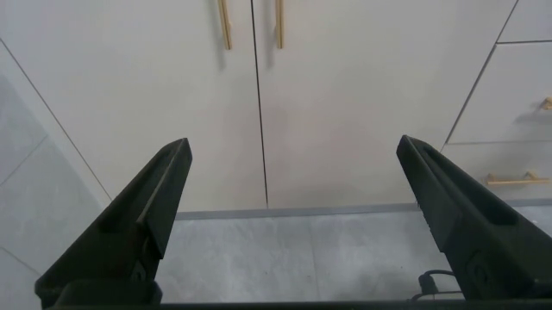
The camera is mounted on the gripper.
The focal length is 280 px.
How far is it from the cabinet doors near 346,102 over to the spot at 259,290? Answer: 19.2 in
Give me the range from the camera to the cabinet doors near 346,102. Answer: 20.8 in
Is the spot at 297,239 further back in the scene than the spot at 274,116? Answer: Yes
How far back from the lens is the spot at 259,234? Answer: 31.3 in
